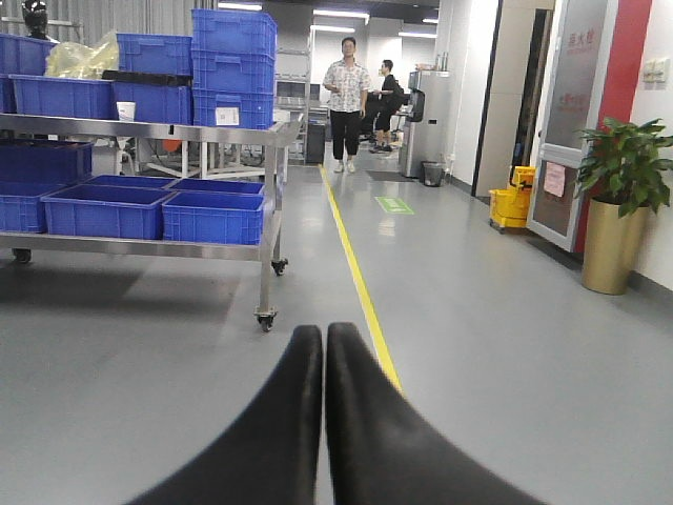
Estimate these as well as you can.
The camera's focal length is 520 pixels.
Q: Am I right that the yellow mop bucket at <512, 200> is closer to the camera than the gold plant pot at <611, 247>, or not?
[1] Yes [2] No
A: 2
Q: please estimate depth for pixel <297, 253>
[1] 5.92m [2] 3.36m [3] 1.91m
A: 2
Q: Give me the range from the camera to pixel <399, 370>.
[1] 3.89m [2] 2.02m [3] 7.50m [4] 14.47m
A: 2
